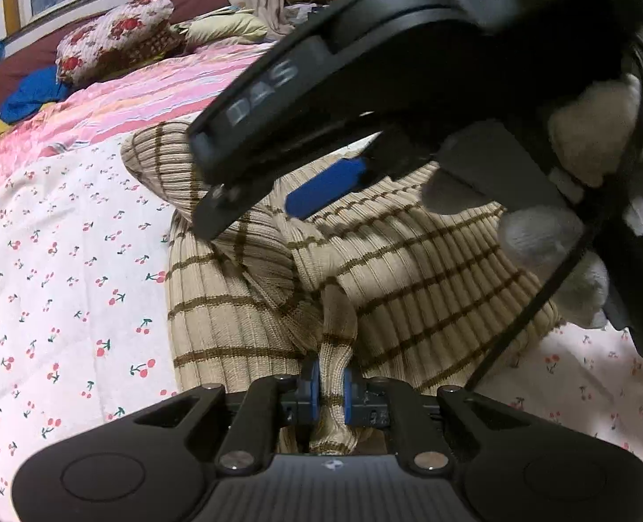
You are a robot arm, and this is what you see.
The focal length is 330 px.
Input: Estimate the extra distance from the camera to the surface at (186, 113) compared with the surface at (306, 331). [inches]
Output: With the surface at (306, 331) set to zero depth, the surface at (186, 113) sits at 12.5 inches.
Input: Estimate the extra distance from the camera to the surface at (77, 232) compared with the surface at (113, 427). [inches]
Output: With the surface at (113, 427) set to zero depth, the surface at (77, 232) sits at 8.2 inches.
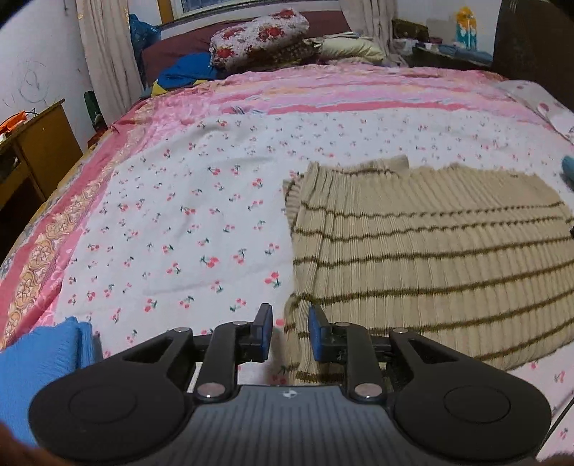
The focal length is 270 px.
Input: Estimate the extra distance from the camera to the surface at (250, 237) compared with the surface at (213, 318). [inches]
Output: With the surface at (213, 318) set to zero depth, the surface at (250, 237) sits at 2.4 inches.
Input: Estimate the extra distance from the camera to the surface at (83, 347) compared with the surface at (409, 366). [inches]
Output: With the surface at (409, 366) set to zero depth, the surface at (83, 347) sits at 4.2 inches.
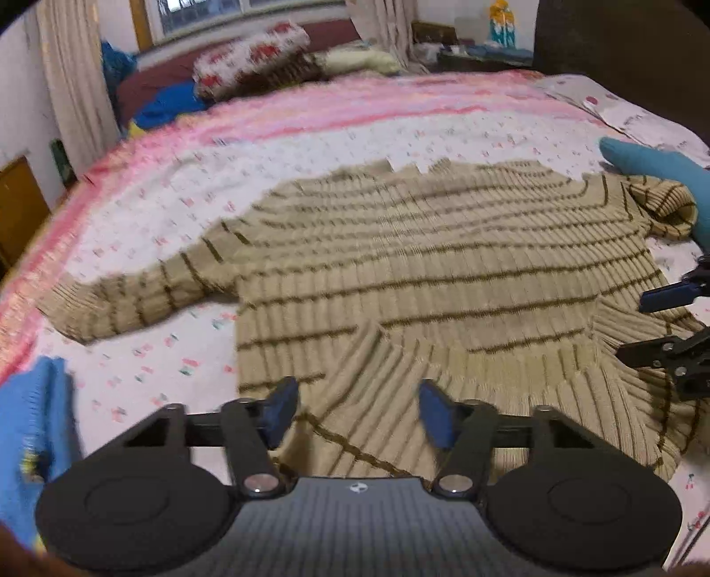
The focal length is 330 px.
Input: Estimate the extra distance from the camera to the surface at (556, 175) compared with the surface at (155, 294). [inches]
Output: With the surface at (155, 294) set to zero depth, the surface at (556, 175) sits at 4.7 inches.
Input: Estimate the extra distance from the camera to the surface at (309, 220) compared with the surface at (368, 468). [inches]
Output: With the surface at (368, 468) set to zero depth, the surface at (309, 220) sits at 6.0 inches.
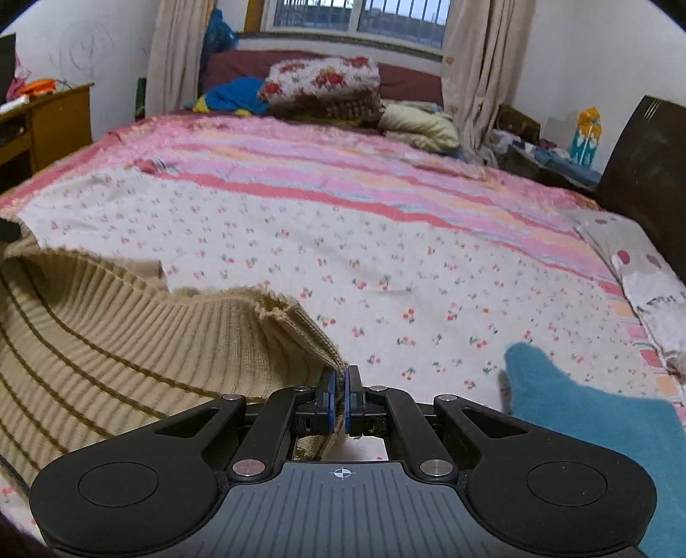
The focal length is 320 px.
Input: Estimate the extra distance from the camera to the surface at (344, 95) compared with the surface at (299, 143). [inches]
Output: With the surface at (299, 143) set to zero depth, the surface at (344, 95) sits at 22.3 inches.
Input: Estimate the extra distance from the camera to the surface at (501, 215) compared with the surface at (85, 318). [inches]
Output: With the surface at (85, 318) set to zero depth, the surface at (501, 215) sits at 16.8 inches.
